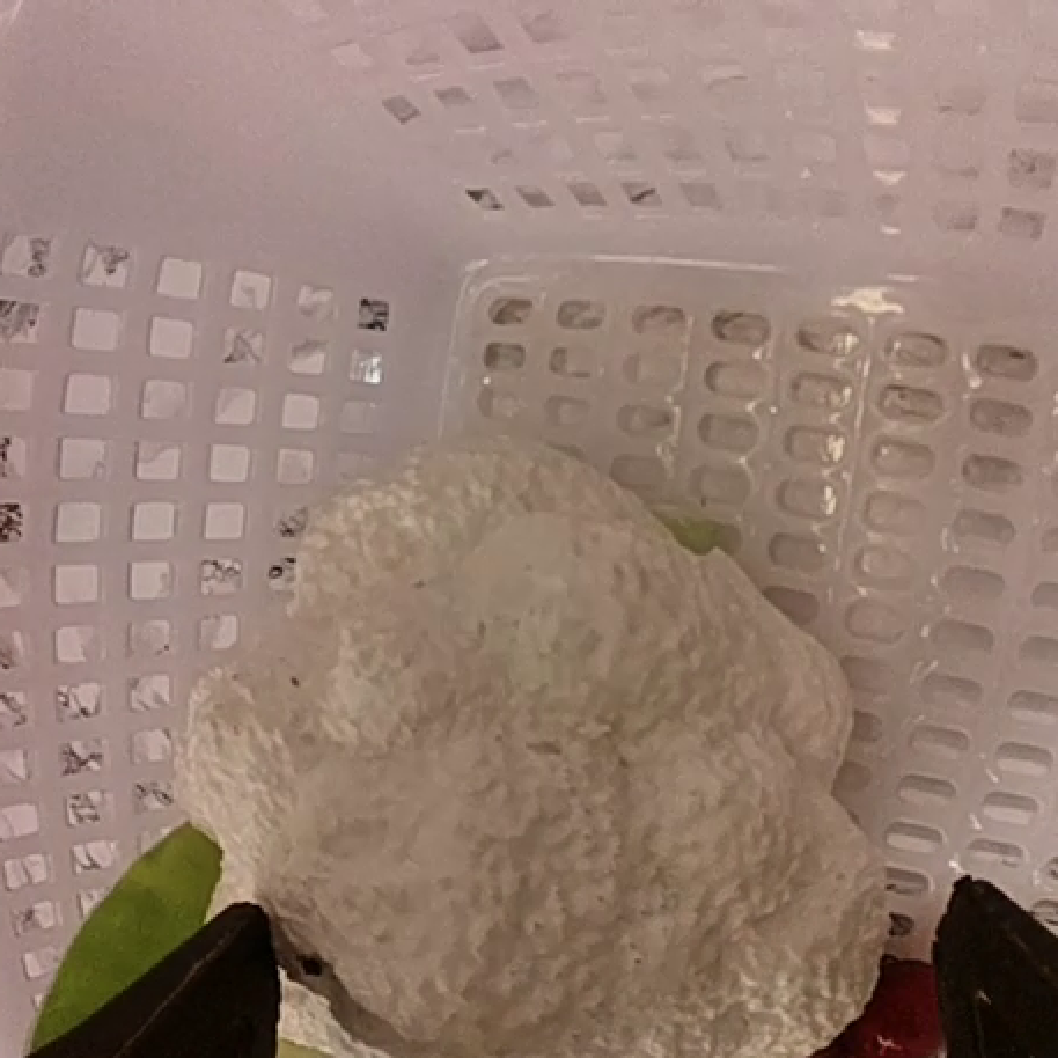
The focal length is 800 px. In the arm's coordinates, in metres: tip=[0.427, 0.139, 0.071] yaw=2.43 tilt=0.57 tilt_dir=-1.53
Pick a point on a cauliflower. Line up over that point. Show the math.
Cauliflower: at (545, 765)
Where the gripper would land: (613, 941)
Offset right in the picture ≈ -0.012 m
Offset up in the picture ≈ 0.023 m
Picture right, in the arm's axes = (cos(yaw), sin(yaw)) = (cos(2.43), sin(2.43)) = (-0.757, 0.653)
Picture up, in the arm's axes = (-sin(yaw), cos(yaw)) = (-0.653, -0.757)
Move = offset right × picture right + offset up × picture up = -0.012 × (-0.757, 0.653) + 0.023 × (-0.653, -0.757) = (-0.006, -0.025) m
Target = tip + move = (0.427, 0.139) + (-0.006, -0.025) = (0.421, 0.114) m
Distance to move = √((-0.006)² + (-0.025)²) = 0.026 m
Lined up before moving (within 0.02 m)? 0.026 ≥ 0.02, so no
